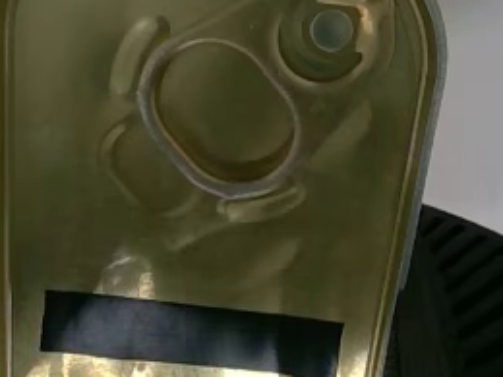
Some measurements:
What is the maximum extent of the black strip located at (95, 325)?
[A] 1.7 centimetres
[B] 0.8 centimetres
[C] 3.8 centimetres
C
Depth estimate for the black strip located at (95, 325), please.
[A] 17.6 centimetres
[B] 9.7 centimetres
B
